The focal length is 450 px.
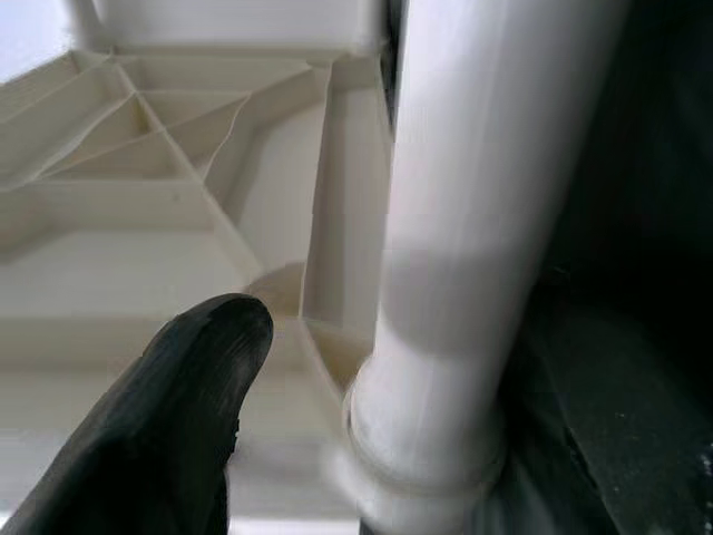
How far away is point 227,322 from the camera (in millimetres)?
80

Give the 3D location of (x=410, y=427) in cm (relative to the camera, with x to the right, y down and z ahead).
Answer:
(0.9, 2.8, 7.7)

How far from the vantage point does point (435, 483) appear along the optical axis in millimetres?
79

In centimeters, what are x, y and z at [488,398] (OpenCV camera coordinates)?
(2.1, 2.2, 7.3)

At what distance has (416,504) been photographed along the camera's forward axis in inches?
3.19

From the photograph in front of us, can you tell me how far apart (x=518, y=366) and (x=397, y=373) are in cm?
1.9

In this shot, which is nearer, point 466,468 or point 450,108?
point 450,108

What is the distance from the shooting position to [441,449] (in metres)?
0.077

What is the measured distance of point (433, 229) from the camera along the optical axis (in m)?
0.058

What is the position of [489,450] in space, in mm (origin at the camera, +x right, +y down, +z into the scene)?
(23, 32, 76)

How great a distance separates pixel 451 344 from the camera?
65mm

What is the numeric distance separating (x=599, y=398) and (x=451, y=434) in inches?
0.97

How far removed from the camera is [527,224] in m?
0.056

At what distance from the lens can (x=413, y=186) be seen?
58 millimetres

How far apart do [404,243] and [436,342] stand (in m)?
0.016

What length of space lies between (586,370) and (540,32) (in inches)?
1.70

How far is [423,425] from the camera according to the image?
0.075 m

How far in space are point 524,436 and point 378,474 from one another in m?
0.028

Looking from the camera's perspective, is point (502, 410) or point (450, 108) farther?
point (502, 410)

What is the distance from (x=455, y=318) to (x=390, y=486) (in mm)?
39
